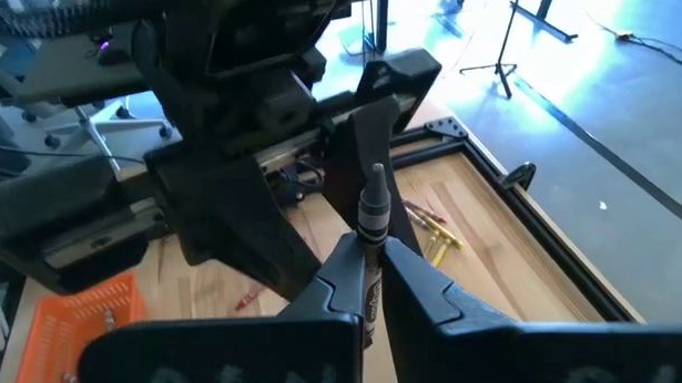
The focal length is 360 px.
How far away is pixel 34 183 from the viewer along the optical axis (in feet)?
0.326

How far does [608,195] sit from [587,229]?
0.875ft

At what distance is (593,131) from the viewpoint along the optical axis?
77.44 inches

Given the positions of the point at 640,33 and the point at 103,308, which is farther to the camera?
the point at 640,33

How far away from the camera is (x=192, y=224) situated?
0.121m

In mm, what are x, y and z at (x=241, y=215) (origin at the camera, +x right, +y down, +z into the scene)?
(-34, 8, 122)

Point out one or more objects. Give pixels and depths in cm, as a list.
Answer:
- grey crayon (373,229): 9.4 cm

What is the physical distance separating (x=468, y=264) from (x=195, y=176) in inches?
18.20

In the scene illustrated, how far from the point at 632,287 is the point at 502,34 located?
208.3 centimetres

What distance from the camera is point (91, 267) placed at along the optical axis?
130mm

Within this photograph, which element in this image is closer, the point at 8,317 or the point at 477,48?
the point at 8,317

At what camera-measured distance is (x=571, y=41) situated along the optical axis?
2.635 meters

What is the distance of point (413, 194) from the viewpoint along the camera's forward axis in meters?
0.599

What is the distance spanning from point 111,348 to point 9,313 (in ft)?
2.075

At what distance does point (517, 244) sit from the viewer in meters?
0.525

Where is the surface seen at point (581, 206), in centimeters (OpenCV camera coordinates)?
(110.2, 6.9, 162.2)

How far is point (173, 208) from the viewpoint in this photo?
118 mm

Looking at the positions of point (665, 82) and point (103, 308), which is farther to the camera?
point (665, 82)
